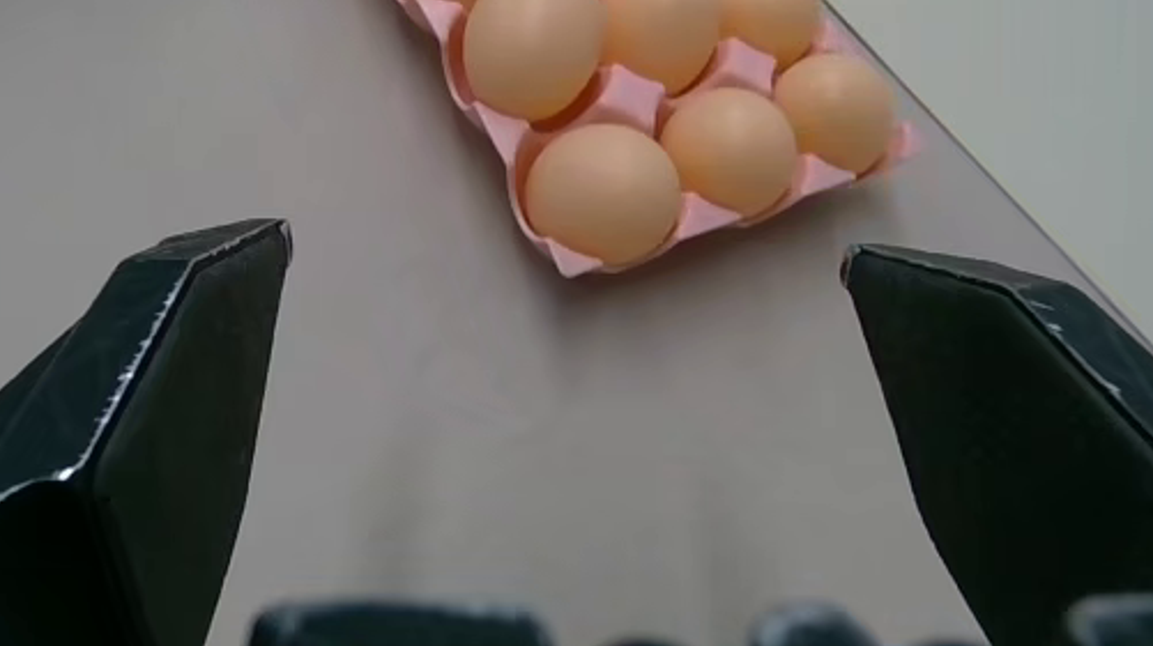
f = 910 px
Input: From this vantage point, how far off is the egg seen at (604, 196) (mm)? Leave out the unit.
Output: 245
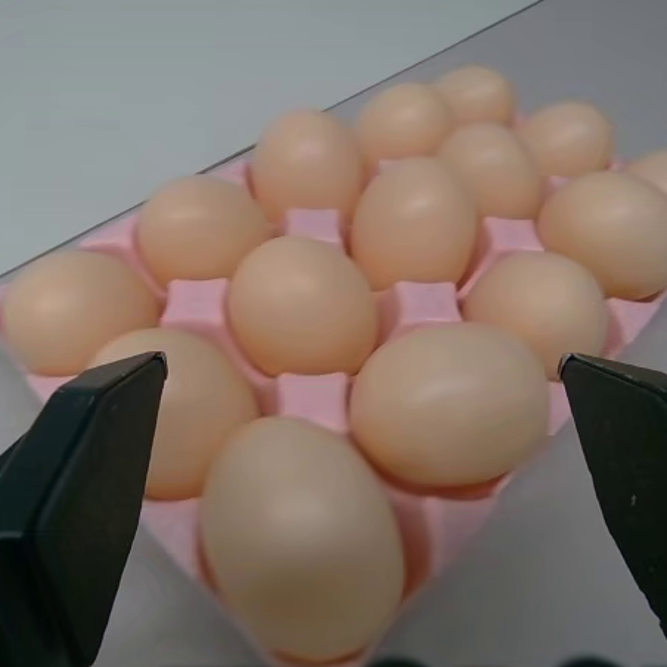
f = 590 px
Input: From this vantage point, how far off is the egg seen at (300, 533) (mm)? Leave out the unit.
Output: 112
